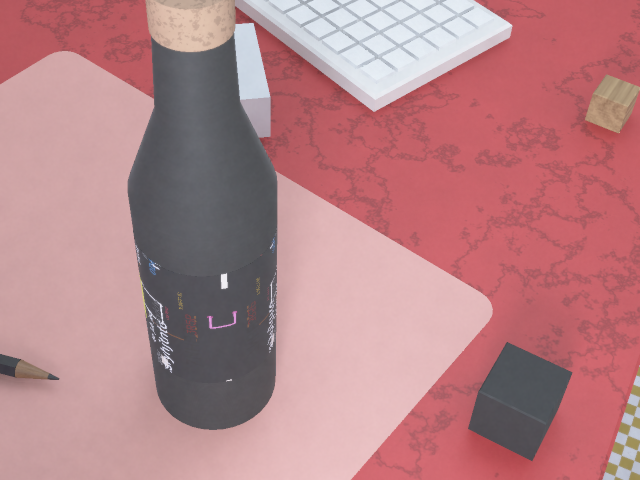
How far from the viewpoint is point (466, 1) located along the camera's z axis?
0.706 m

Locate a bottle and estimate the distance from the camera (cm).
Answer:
(205,224), 38.1 cm

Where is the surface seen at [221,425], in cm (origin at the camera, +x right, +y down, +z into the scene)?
(-4.7, 8.9, 48.3)

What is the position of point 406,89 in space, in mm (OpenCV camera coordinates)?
(56, -98, 655)

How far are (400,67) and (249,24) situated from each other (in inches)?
4.02

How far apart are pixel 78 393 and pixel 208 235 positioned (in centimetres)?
15.7

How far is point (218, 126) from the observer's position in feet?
1.192

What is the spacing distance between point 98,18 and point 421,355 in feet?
1.155

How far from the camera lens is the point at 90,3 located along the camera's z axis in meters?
0.716

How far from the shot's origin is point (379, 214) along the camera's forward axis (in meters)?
0.587

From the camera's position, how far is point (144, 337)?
20.49 inches

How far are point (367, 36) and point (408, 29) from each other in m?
0.032

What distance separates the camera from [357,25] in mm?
682

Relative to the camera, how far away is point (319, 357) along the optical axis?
516 mm

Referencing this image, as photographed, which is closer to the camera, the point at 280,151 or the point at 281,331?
the point at 281,331

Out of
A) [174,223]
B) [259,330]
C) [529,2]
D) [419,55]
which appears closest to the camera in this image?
[174,223]

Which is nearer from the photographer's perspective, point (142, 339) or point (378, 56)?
point (142, 339)

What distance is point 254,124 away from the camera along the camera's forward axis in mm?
618
